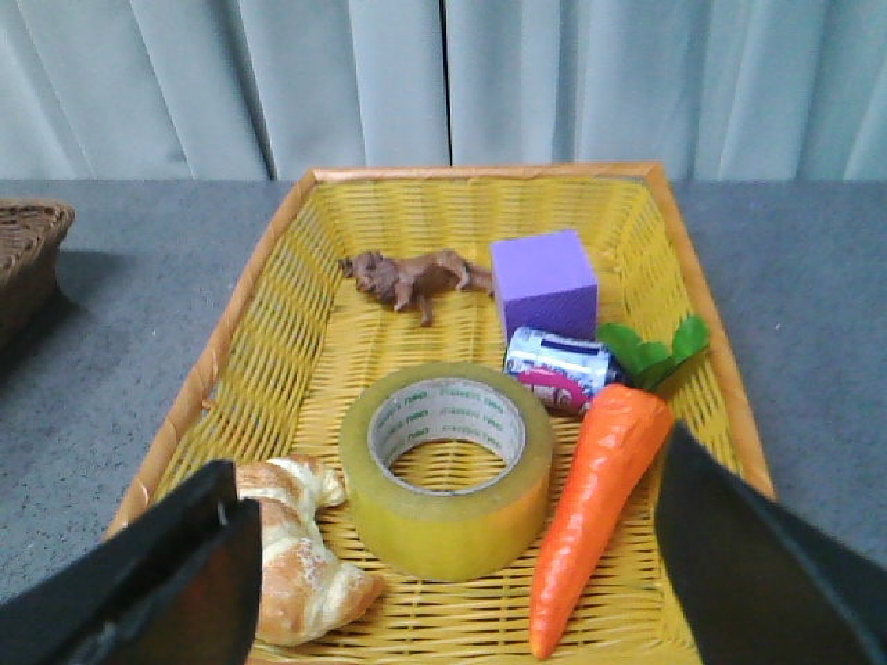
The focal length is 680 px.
In the wrist view, how should the gripper be shifted to sit in line with the tape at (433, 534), in millimeters? No need to be exact. Format: JSON Count left and down as positive. -> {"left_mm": 7, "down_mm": 132}
Going 300 mm along the direction the fingers point: short of the tape still? Format: JSON -> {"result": false}
Tell me which way, left or right, the TCP should go for the purple block. Format: JSON -> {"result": "right"}
Tell me whether the toy carrot is left or right of the end effector. Format: JSON -> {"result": "right"}
lateral offset of the yellow basket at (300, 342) from the gripper fingers, in millimeters? No need to be exact. Format: JSON Positive means left. -> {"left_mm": 101}
How far does the TCP still need to travel forward to reach the level of the yellow basket, in millimeters? No need to be exact. Format: JSON -> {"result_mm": 333}
